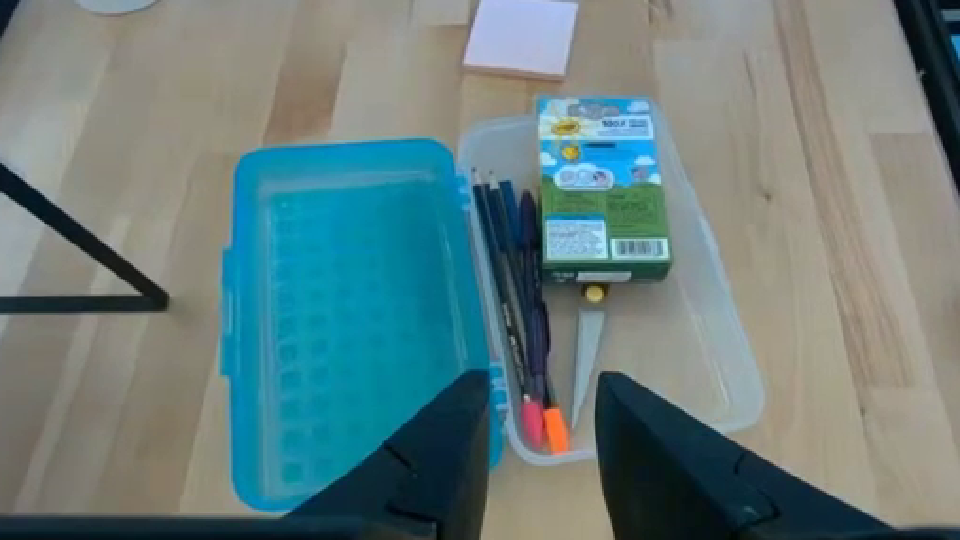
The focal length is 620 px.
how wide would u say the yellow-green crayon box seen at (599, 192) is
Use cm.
7.2 cm.
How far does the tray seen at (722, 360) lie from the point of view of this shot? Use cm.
35.3 cm.
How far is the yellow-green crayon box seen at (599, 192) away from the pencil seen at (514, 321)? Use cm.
9.0 cm.
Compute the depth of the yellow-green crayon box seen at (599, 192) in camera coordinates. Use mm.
358 mm.
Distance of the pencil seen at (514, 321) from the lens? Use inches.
14.1 in.
